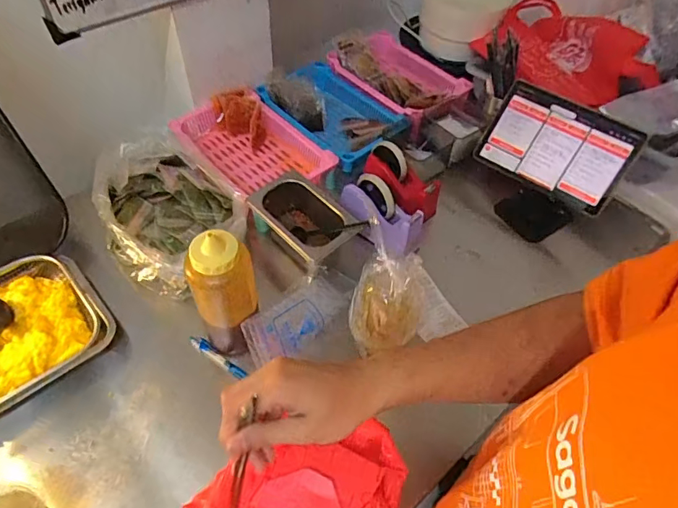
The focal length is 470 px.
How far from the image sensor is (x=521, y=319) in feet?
1.40

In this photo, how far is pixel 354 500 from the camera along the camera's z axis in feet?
1.52

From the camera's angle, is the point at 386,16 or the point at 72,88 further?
the point at 386,16

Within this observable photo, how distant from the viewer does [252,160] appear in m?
0.93

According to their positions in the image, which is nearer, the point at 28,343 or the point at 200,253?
the point at 200,253

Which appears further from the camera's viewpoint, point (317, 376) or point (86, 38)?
point (86, 38)

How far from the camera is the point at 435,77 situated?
3.535ft

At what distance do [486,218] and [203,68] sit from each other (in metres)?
0.62

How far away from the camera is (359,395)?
1.244ft

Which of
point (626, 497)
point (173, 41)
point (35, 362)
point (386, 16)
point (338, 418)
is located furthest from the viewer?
point (386, 16)

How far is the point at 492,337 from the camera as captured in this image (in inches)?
16.38

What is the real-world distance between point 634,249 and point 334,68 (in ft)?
2.39

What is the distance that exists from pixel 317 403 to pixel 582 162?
67.9 cm

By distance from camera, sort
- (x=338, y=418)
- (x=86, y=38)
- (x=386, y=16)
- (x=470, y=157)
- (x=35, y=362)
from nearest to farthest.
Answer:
(x=338, y=418), (x=35, y=362), (x=86, y=38), (x=470, y=157), (x=386, y=16)

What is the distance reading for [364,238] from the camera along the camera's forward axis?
734mm

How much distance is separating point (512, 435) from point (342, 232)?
0.44 m

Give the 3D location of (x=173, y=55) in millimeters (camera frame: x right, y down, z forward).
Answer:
(-291, -350, 827)

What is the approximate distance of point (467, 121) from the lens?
0.98 metres

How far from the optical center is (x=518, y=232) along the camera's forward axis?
923 mm

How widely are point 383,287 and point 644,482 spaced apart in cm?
37.4

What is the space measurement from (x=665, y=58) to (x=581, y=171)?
10.58 inches

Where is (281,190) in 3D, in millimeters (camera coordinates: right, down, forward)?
(-102, -113, 839)

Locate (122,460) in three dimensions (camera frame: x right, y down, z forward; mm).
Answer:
(-276, 264, 607)
